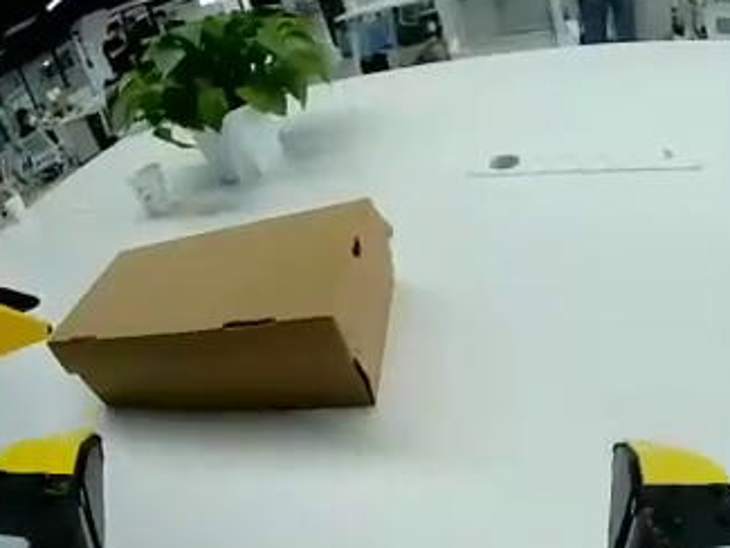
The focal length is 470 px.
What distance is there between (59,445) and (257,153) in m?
0.76

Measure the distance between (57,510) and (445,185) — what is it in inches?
21.90

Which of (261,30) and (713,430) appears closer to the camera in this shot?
(713,430)

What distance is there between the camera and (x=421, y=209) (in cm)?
55.0

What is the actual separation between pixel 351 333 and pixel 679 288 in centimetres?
26.4

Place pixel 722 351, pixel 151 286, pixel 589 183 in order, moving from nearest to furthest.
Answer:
1. pixel 722 351
2. pixel 151 286
3. pixel 589 183

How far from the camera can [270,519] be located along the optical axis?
0.28 m

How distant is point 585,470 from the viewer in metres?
0.25

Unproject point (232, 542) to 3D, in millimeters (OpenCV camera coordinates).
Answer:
(-87, 183, 276)

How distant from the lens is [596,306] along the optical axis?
0.35m

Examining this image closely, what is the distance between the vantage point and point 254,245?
39.6 centimetres

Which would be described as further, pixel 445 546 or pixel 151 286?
pixel 151 286

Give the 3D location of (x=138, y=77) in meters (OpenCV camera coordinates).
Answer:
(-0.380, -0.321, 0.679)

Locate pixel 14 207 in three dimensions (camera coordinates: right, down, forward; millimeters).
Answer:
(-1189, -194, 1284)

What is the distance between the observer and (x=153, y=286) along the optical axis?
0.39m

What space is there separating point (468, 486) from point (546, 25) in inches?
72.51

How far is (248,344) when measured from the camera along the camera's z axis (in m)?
0.32

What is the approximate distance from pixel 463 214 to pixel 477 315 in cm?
16.2

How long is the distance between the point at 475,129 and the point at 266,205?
1.117 ft

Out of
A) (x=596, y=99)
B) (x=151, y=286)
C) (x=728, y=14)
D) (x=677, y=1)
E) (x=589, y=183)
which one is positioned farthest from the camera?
(x=677, y=1)

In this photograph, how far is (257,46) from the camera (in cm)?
68.2

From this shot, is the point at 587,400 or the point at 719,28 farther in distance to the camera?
the point at 719,28

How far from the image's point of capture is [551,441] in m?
0.27
